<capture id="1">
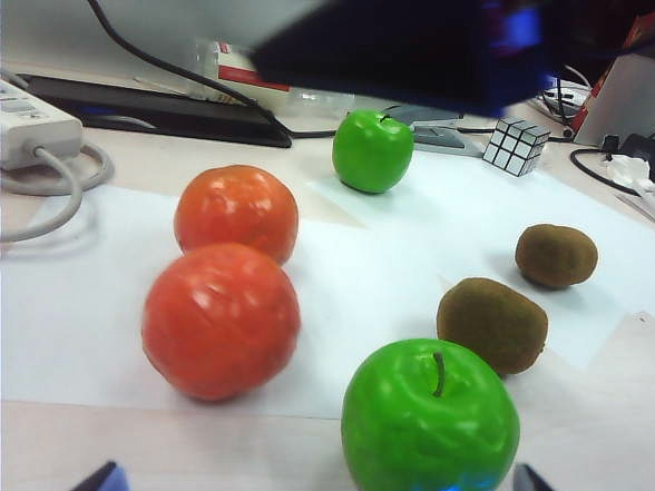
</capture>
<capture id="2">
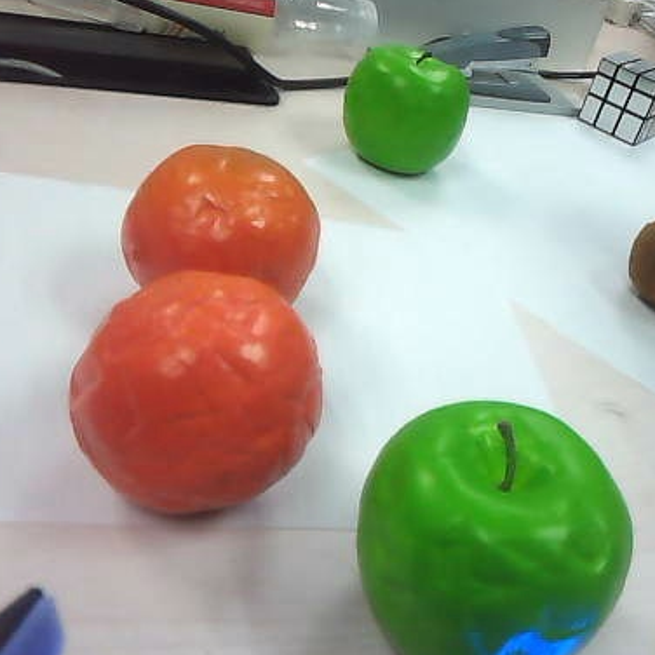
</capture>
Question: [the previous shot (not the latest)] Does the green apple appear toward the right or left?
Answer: right

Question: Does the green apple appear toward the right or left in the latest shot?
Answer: right

